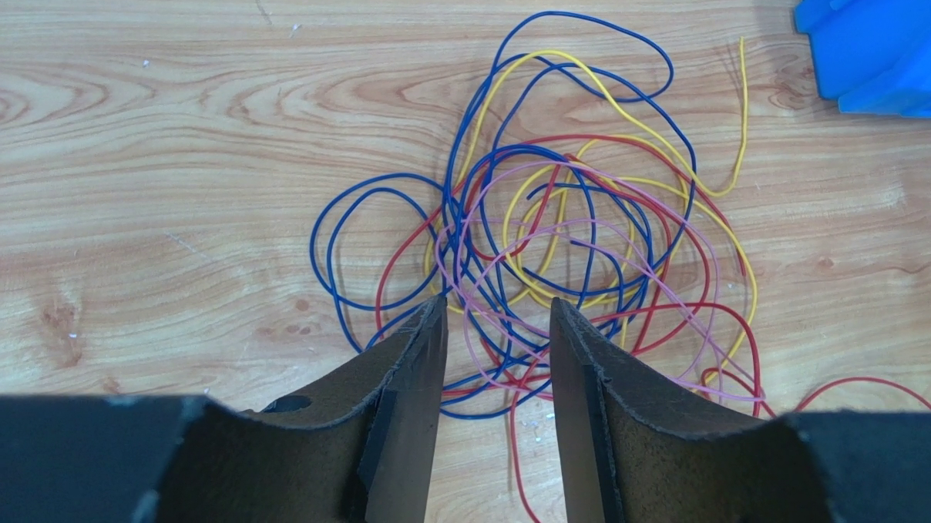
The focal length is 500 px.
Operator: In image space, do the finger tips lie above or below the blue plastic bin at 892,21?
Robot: Below.
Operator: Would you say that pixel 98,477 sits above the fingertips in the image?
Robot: No.
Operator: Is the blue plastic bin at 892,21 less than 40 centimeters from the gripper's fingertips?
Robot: Yes.
